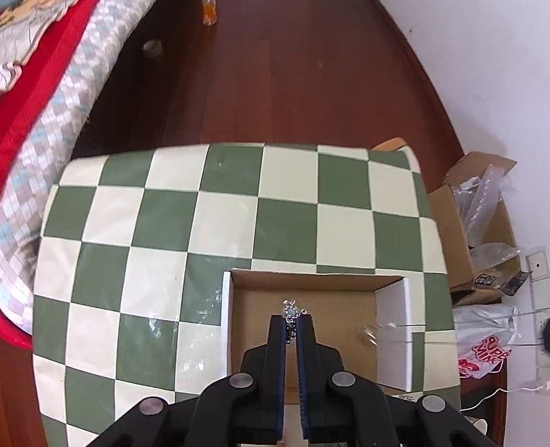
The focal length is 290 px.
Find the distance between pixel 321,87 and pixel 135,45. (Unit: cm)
94.2
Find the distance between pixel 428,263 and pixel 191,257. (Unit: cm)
31.4
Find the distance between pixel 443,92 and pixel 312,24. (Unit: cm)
78.2
